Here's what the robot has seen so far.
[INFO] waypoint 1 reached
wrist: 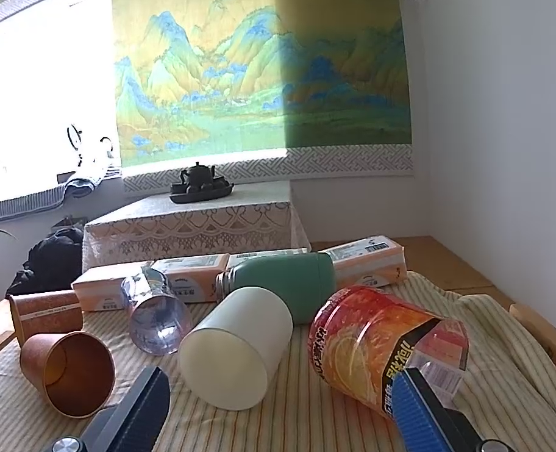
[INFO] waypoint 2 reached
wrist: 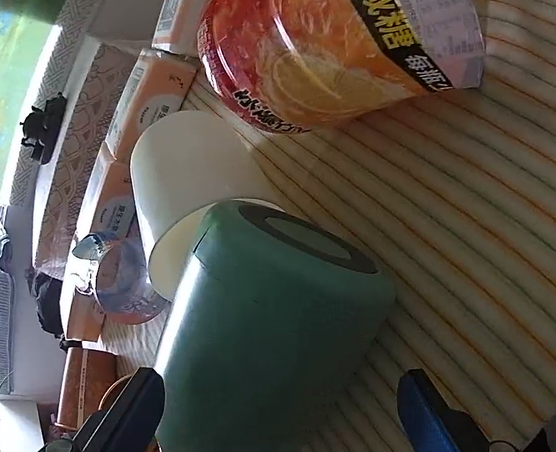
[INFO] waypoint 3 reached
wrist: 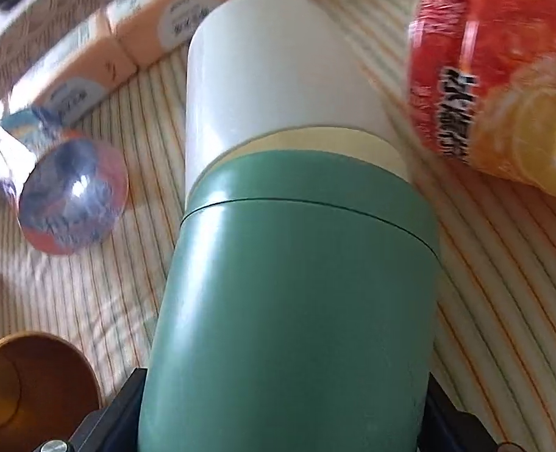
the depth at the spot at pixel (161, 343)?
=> 8.3 cm
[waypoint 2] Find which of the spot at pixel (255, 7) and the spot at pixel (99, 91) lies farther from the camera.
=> the spot at pixel (99, 91)
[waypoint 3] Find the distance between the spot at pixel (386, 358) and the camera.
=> 7.1 cm
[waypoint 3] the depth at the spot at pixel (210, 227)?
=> 8.5 cm
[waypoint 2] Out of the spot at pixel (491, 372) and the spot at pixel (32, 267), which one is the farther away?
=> the spot at pixel (32, 267)
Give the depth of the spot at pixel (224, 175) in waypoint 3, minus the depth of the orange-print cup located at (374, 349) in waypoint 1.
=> -13.5 cm
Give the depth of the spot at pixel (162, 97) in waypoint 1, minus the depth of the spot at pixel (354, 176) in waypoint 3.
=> 169.3 cm
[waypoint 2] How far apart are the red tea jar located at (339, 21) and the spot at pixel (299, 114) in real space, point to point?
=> 5.1 cm
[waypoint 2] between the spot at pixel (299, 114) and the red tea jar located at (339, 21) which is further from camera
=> the spot at pixel (299, 114)
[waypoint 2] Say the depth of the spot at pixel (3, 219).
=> 150.4 cm
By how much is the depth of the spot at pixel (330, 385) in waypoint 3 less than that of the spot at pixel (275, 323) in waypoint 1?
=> 23.9 cm
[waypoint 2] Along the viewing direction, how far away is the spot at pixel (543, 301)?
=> 10.5 cm
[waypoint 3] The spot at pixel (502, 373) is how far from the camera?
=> 11.3 cm
